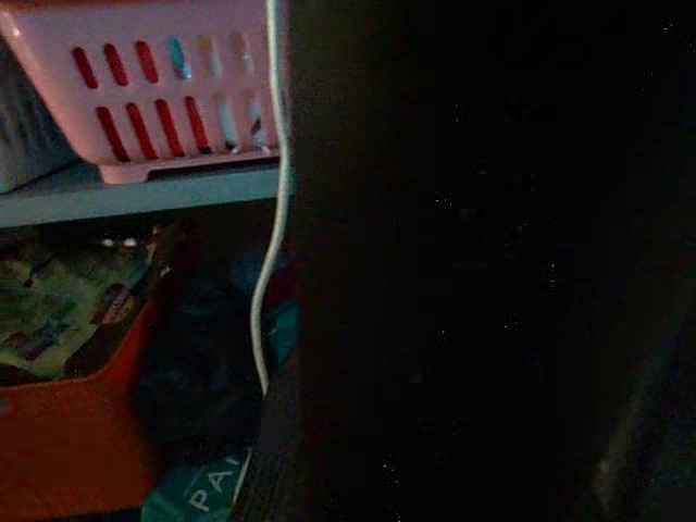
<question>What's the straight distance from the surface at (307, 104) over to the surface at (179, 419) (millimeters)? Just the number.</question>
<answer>449</answer>
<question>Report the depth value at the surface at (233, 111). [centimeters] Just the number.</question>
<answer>27.7</answer>
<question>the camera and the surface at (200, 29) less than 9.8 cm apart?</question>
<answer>no</answer>
